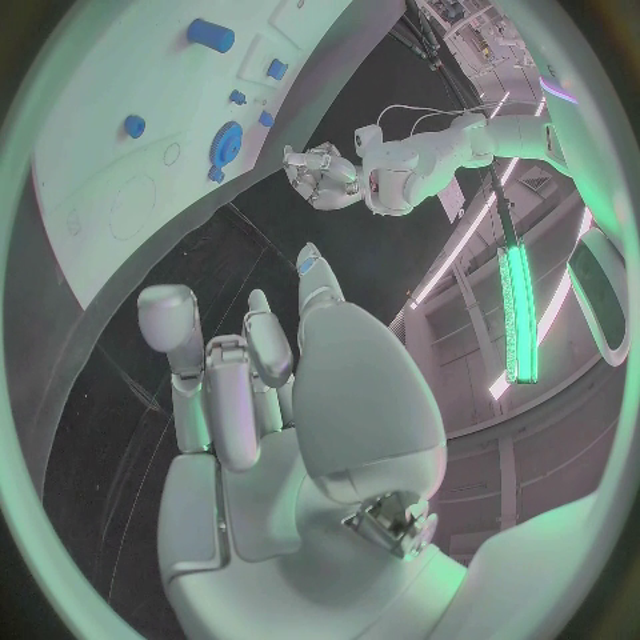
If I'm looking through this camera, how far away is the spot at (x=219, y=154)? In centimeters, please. 19.5
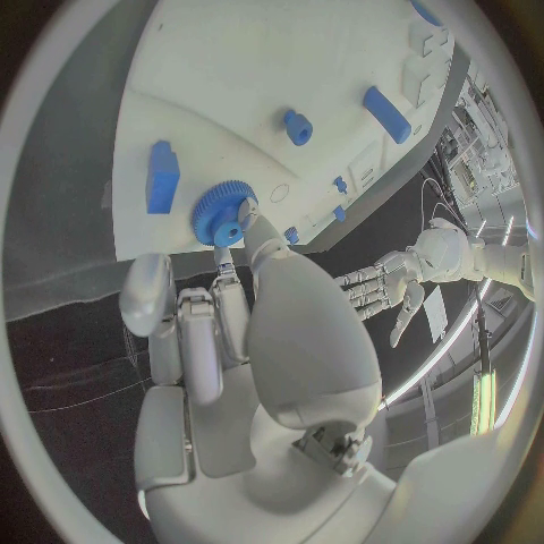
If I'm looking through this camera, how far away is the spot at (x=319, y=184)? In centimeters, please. 17.8
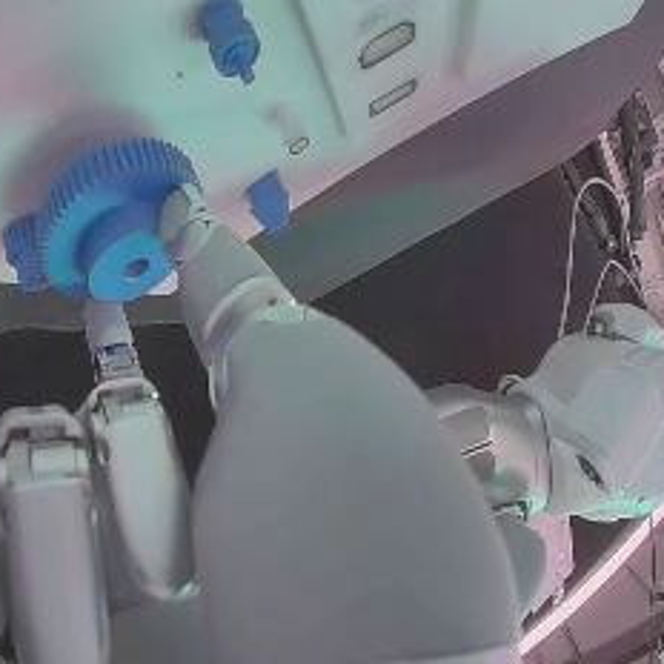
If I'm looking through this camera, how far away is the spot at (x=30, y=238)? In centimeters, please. 11.3
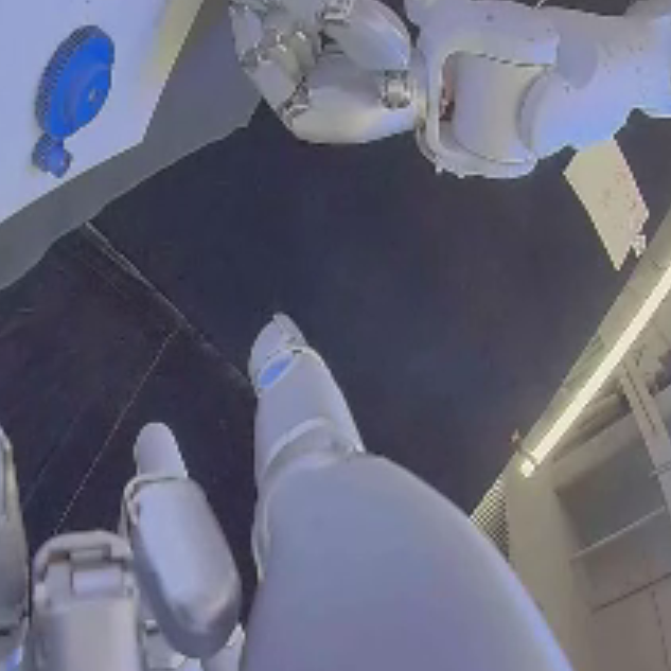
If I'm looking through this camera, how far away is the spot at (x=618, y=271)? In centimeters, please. 123.3
